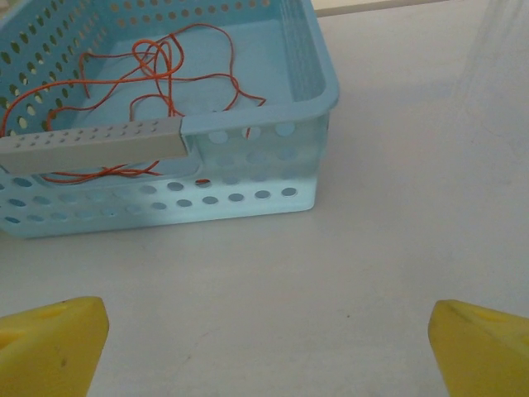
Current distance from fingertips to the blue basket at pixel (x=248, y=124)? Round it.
The blue basket at pixel (x=248, y=124) is 3 inches away.
